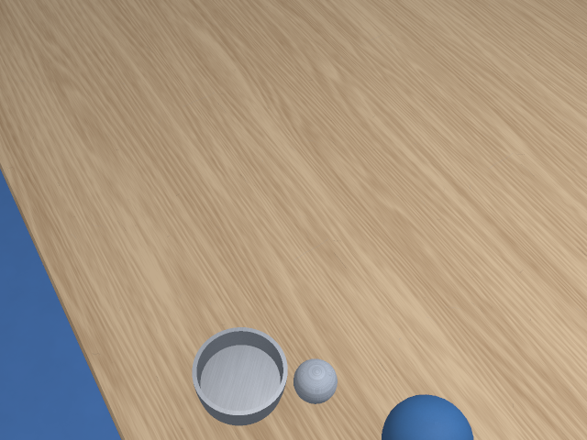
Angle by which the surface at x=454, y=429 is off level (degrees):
23
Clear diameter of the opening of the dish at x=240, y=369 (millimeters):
58
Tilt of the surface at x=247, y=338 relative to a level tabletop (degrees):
85
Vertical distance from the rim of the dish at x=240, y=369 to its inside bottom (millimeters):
18
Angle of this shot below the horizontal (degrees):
51
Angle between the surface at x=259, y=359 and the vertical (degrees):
90
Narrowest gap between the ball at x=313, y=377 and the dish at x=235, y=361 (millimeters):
5
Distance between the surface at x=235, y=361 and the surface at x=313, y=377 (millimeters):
62
